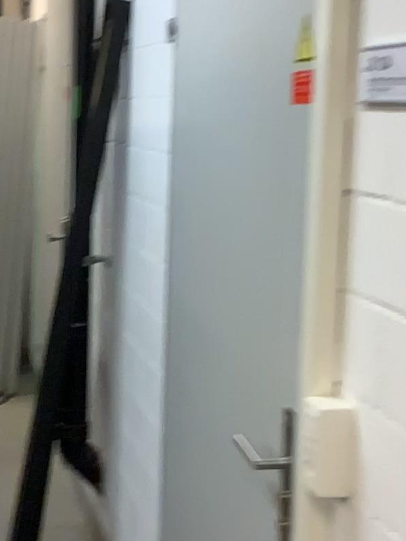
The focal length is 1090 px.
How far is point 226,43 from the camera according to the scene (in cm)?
223

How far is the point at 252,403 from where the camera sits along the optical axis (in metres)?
2.08

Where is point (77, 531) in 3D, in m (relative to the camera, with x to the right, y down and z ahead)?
(-0.45, 0.94, 3.98)

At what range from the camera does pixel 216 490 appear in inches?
92.2

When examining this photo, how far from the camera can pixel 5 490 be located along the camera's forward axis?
4.52 meters

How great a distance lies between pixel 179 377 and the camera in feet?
8.77

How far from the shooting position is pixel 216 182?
7.61ft

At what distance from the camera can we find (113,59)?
344 cm

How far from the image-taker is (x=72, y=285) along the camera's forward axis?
3.42 m

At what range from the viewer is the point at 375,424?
1.56 m
